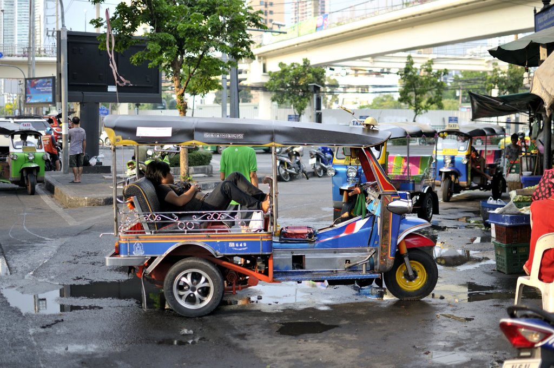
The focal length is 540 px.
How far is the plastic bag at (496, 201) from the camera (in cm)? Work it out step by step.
Edges: (486, 200), (506, 203)
True size ≈ 33.8 cm
Apparent size = √((506 − 486)² + (203 − 200)²) = 20 px
Depth = focal length × true size ÷ apparent size = 540 × 33.8 ÷ 20 = 912.6 cm
